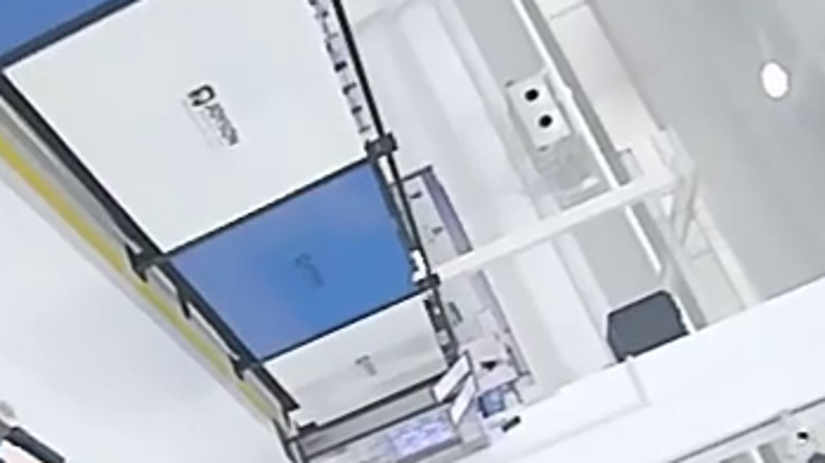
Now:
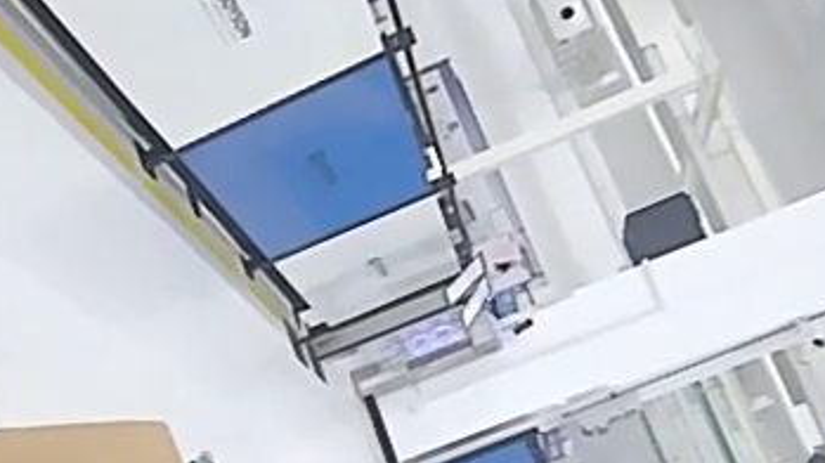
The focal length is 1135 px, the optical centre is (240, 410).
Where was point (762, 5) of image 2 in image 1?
[733, 111]
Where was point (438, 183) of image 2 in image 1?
[423, 283]
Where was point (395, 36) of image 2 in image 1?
[378, 143]
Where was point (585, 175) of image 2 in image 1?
[567, 276]
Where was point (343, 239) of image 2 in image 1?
[332, 339]
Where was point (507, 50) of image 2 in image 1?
[487, 157]
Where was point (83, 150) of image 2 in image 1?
[77, 253]
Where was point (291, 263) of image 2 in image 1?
[280, 363]
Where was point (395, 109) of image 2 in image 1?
[380, 213]
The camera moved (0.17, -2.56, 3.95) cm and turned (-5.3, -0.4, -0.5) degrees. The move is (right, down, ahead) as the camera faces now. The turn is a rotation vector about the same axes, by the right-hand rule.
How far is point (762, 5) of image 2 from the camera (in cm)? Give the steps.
Match in image 1: (733, 111)
Lens distortion: small
Without the rotation = (733, 111) rotated by (5.3, 0.4, 0.5) degrees = (760, -1)
Shift in y = -1 − 5 = -6 px, too small to triangulate
Estimated depth ≈ 668.1 cm
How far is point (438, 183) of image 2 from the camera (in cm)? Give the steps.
Match in image 1: (423, 283)
Lens distortion: small
Without the rotation = (423, 283) rotated by (5.3, 0.4, 0.5) degrees = (435, 177)
Shift in y = 177 − 183 = -6 px, too small to triangulate
Estimated depth ≈ 489.2 cm
